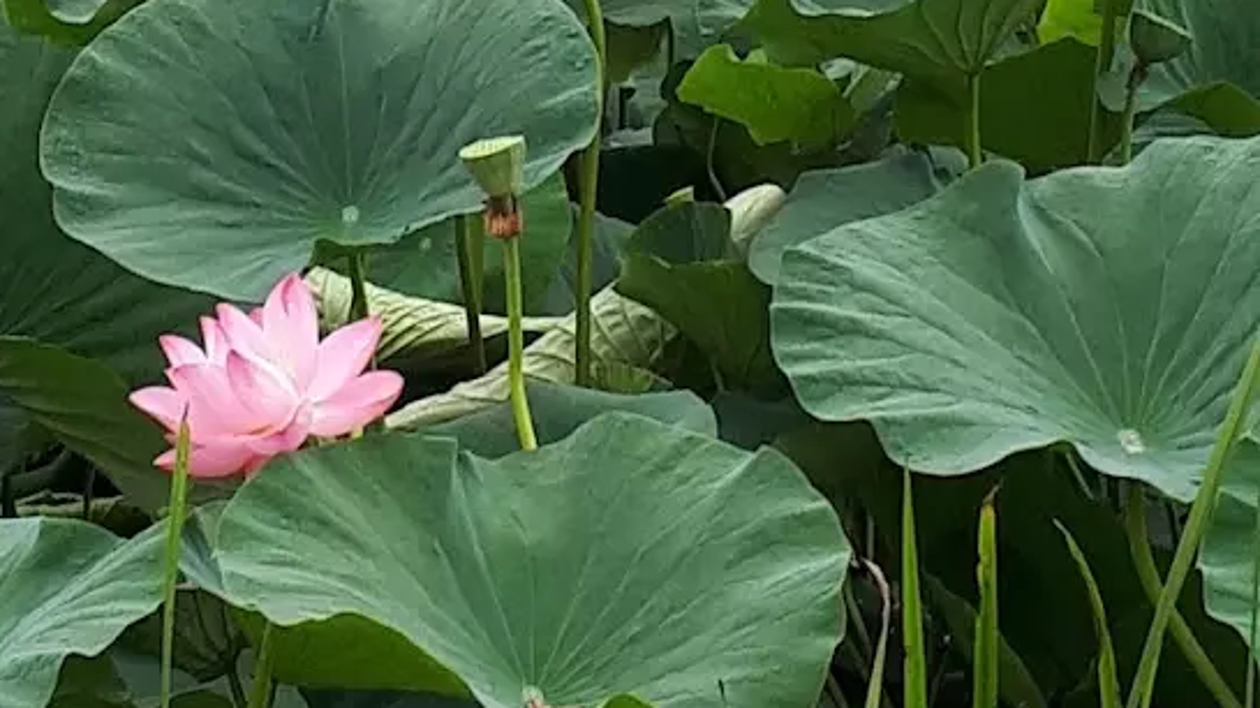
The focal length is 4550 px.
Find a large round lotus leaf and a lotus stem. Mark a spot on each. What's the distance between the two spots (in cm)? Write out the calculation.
Large round lotus leaf: at (558, 579), depth ≈ 327.3 cm
Lotus stem: at (590, 146), depth ≈ 342.7 cm
Difference across the image ≈ 30.0 cm
Depth difference = 342.7 - 327.3 = 15.4 cm
Straight-line distance = √(difference across the image² + depth difference²) = √(30.0² + 15.4²) = 33.7 cm
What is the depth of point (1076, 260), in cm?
332.2
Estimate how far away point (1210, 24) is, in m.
3.441
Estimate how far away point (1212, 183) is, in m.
3.323
